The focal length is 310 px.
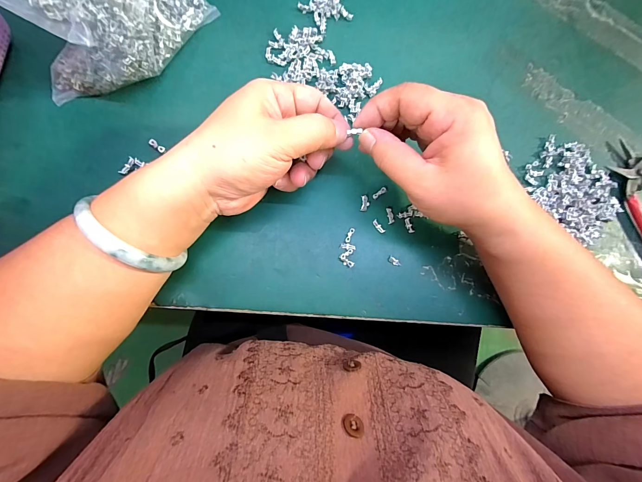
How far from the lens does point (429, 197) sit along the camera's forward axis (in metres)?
0.189

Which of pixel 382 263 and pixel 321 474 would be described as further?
pixel 382 263

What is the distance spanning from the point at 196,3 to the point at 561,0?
34.9cm

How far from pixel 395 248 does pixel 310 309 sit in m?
0.086

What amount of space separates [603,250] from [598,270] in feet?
0.346

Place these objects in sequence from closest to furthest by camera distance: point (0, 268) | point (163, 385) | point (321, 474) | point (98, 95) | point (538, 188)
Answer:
point (321, 474) < point (0, 268) < point (163, 385) < point (98, 95) < point (538, 188)

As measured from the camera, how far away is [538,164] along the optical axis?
276mm

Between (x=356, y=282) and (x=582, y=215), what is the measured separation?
21.1cm

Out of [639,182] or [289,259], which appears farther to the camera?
[639,182]

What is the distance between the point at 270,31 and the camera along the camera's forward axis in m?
0.268

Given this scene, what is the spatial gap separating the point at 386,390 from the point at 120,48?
0.993ft

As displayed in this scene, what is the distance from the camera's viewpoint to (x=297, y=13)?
0.896 feet

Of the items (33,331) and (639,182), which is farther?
(639,182)

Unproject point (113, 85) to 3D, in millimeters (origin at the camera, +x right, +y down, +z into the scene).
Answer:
(-161, -120, 237)

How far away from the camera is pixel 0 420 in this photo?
151 mm

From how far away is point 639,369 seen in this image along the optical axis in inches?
7.78

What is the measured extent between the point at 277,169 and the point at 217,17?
0.617 ft

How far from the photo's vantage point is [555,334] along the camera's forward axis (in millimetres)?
209

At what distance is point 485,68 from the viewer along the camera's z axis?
0.939 ft

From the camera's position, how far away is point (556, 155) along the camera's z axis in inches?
10.98

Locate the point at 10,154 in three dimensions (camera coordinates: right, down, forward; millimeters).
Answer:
(-239, -66, 235)

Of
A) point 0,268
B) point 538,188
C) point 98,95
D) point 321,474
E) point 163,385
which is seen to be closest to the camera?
point 321,474

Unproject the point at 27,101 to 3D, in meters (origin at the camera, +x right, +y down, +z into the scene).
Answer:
(-0.232, -0.110, 0.241)
